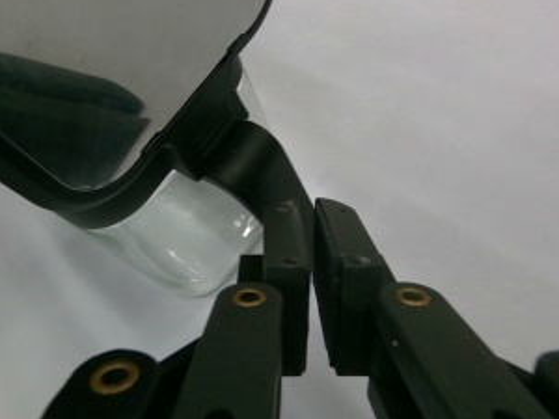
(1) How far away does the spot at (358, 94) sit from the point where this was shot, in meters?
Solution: 0.198 m
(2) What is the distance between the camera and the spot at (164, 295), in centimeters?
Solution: 17.1 cm
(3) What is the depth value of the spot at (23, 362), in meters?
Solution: 0.172 m
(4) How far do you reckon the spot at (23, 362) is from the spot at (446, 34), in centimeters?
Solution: 24.9 cm
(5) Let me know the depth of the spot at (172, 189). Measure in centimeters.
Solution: 19.9 cm
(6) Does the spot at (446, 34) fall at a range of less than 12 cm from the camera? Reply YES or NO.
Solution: NO
